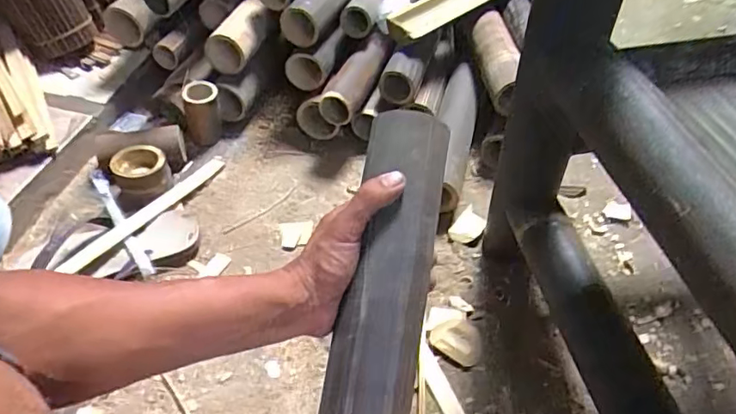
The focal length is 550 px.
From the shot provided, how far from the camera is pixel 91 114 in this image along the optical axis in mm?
888

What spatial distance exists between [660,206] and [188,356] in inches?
13.41

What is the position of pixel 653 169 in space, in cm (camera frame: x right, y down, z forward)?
(20.0, -2.6, 38.4)

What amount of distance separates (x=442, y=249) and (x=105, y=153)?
1.742ft

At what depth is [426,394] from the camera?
24.76 inches

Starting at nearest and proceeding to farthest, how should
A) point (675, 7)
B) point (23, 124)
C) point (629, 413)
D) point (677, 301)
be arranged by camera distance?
point (629, 413), point (677, 301), point (23, 124), point (675, 7)

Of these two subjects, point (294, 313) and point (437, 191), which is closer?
point (294, 313)

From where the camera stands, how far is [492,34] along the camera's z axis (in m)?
0.901

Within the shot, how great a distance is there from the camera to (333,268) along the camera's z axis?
41.1cm

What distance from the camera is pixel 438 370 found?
2.123 feet

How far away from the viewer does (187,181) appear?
2.741 ft

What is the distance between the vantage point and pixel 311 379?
25.12 inches

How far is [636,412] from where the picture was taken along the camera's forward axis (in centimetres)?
60.2

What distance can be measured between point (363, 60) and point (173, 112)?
328 mm

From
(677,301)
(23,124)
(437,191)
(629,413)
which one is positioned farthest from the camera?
(23,124)

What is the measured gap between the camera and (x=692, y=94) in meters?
0.449

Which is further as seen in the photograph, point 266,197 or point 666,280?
point 266,197

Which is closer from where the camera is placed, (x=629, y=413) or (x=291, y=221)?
(x=629, y=413)

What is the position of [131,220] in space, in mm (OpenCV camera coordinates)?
(-333, 19, 770)

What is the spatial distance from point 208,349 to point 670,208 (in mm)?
331

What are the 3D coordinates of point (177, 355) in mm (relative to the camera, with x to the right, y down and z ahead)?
(-130, 101, 374)

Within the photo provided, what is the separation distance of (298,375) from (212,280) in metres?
0.283

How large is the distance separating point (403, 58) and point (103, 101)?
49.1cm
